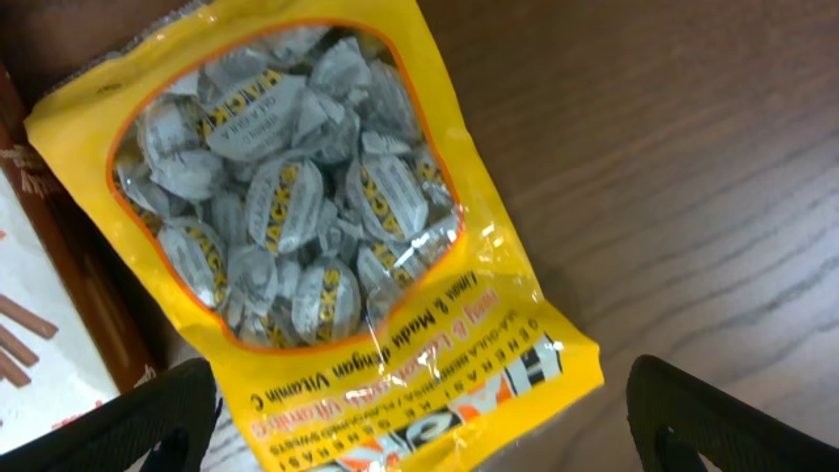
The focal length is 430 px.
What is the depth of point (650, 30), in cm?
13.9
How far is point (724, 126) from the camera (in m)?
0.149
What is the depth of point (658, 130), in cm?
14.6
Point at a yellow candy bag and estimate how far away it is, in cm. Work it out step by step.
Pixel: (257, 148)
Edges: (178, 329), (477, 152)
Apparent size = √((477 - 178)² + (329 - 152)²) = 347 px
Physical size ≈ 9.5 cm
Depth = focal length · physical size / apparent size = 430 · 9.5 / 347 = 11.8 cm
